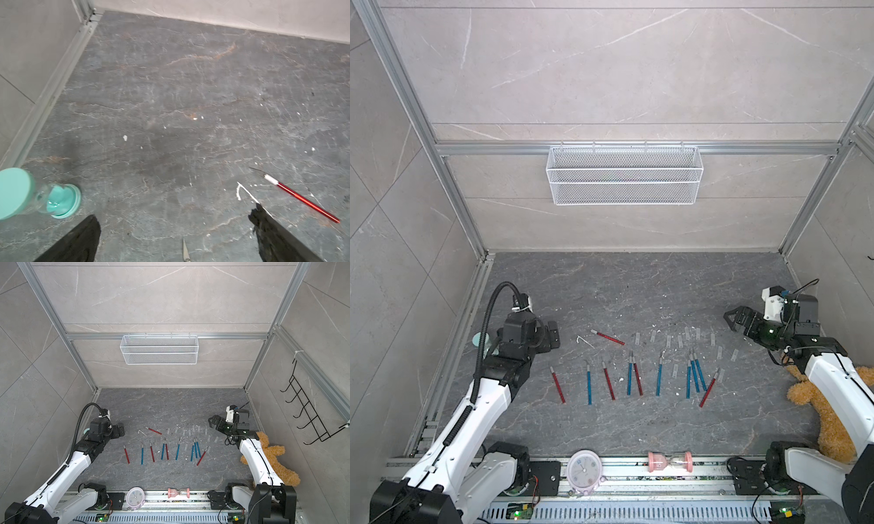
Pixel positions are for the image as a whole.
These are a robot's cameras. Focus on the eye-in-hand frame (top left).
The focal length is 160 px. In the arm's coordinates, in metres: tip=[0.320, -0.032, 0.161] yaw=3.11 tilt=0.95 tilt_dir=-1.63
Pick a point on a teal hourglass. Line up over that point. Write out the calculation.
Teal hourglass: at (29, 195)
Where the gripper would land: (174, 227)
Error right in the image ≈ -0.140 m
Error up in the image ≈ 0.026 m
Image right, in the arm's axes = (cos(yaw), sin(yaw)) = (cos(3.11), sin(3.11)) = (-1.000, 0.032)
Image up, in the arm's axes = (-sin(yaw), cos(yaw)) = (-0.032, -1.000)
Move = error right × image right + error up × image up = -0.140 × (-1.000, 0.032) + 0.026 × (-0.032, -1.000) = (0.139, -0.030) m
Target = tip + move = (0.320, -0.032) + (0.139, -0.030) = (0.459, -0.062) m
Length of the move = √(0.139² + (-0.030)²) = 0.142 m
Lined up before moving (within 0.02 m)? 0.142 ≥ 0.02, so no
